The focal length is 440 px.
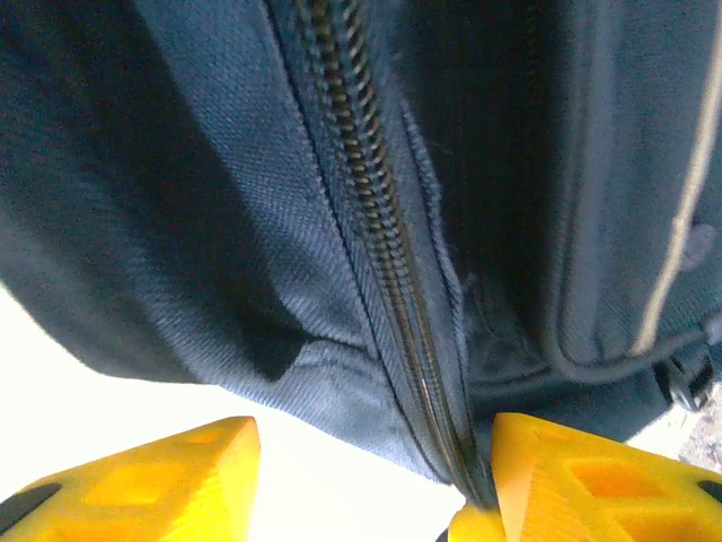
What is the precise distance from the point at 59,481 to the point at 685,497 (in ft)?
0.289

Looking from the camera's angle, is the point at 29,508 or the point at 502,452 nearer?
the point at 29,508

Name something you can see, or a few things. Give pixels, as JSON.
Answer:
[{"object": "zipper", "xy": [372, 226]}]

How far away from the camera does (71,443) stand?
5.01 inches

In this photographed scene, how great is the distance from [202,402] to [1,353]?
0.188 feet

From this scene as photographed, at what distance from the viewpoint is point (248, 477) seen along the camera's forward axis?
0.275 ft

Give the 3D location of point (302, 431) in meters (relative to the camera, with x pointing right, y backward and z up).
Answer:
(-0.025, -0.176, -0.064)

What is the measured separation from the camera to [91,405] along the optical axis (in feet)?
0.415

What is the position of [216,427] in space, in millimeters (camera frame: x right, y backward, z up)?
(-28, -83, -29)

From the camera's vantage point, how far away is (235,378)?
9.1 cm

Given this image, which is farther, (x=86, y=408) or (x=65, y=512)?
(x=86, y=408)

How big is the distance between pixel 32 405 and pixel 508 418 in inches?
4.81

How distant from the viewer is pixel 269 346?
3.71 inches

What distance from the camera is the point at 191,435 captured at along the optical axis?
0.261 ft

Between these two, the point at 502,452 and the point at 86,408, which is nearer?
the point at 502,452

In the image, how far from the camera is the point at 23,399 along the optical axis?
0.381 feet

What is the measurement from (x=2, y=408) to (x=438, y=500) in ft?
0.718

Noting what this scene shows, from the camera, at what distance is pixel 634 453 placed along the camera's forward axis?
0.070 meters
